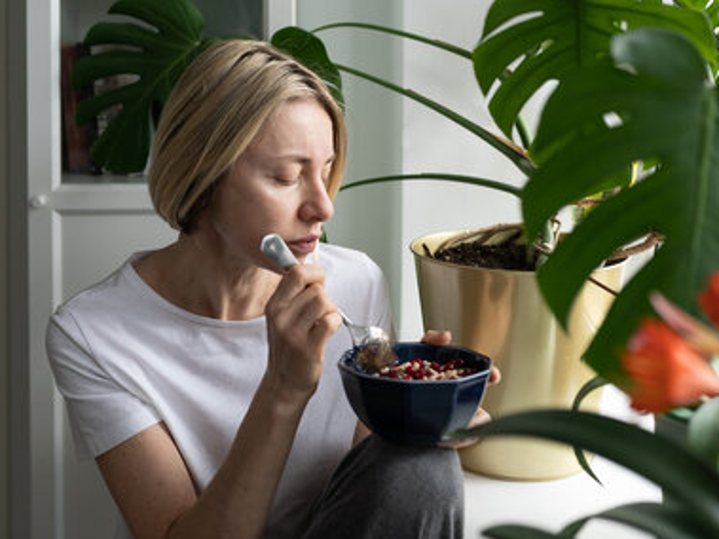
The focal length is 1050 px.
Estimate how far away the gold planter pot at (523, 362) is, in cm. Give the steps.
Edges: (499, 226), (499, 479)
True size ≈ 32.4 cm
Size in the image = 479 − 226 = 253 px
Distance = focal length × true size ÷ size in the image = 1050 × 32.4 ÷ 253 = 134.5 cm
